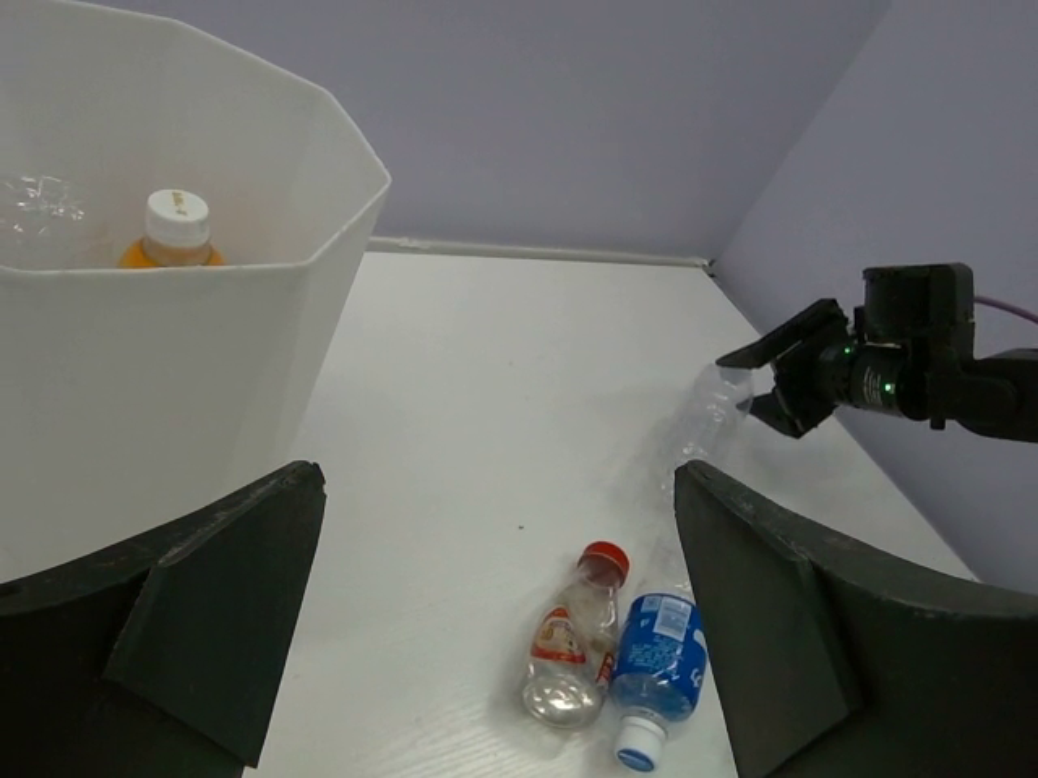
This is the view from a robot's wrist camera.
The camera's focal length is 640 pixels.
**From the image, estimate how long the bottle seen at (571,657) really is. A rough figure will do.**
Maybe 15cm.

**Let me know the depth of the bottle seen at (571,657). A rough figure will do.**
It's 42cm away.

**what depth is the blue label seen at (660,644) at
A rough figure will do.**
Around 44cm.

